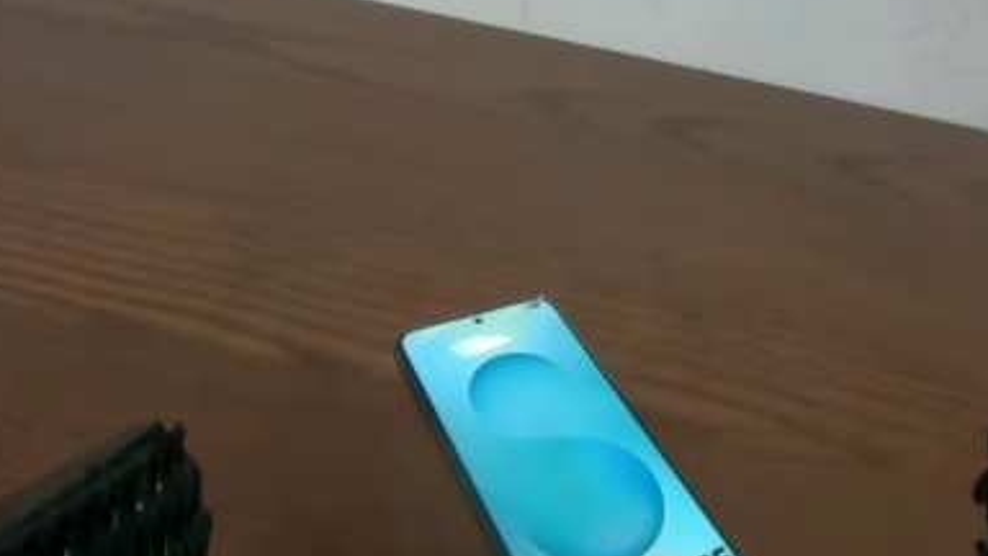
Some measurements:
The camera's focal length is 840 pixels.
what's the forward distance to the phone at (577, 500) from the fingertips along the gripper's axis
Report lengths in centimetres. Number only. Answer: 12.9
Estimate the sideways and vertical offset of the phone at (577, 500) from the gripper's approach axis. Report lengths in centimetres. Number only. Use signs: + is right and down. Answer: [-0.9, 14.4]
